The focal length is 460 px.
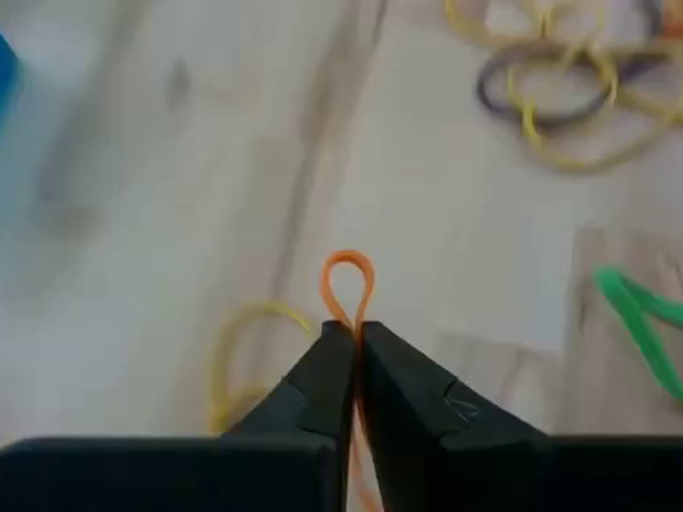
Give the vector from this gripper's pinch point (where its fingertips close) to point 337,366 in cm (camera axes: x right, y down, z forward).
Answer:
(-0.4, -0.1, -2.9)

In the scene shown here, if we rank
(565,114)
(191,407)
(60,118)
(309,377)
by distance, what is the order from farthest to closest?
(60,118), (565,114), (191,407), (309,377)

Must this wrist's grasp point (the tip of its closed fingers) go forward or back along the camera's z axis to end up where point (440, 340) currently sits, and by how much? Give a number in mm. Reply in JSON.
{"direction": "forward", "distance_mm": 49}

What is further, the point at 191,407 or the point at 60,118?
the point at 60,118

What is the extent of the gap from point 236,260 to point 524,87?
0.133 m

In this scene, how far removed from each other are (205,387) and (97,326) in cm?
5.0

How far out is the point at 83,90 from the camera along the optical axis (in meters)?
0.208

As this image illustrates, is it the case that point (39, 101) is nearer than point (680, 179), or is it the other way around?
point (680, 179)

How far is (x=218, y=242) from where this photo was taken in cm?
17.7

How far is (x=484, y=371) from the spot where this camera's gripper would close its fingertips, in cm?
6.5

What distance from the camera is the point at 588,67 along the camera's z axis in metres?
0.188

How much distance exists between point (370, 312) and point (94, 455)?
0.134 metres

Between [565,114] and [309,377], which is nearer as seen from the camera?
[309,377]

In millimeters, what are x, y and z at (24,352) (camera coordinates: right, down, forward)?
(-123, 37, 169)

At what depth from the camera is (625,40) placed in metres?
0.191

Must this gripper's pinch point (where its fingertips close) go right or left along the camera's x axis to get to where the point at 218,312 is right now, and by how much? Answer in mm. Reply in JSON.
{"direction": "left", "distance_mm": 49}

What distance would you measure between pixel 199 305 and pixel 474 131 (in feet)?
0.411

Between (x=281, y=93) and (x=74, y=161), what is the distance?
0.096 m

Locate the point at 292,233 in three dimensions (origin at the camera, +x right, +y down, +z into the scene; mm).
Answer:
(-19, -8, 176)

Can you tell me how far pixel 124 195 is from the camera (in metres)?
0.188

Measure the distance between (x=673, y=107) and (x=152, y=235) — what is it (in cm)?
20.6

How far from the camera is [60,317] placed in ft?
0.566

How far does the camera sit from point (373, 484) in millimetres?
146

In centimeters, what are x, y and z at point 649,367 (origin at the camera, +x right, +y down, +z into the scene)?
(9.8, 3.6, 15.1)

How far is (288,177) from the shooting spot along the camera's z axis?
0.604 ft

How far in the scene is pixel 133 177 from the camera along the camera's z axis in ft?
0.624

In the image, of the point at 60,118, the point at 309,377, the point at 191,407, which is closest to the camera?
the point at 309,377
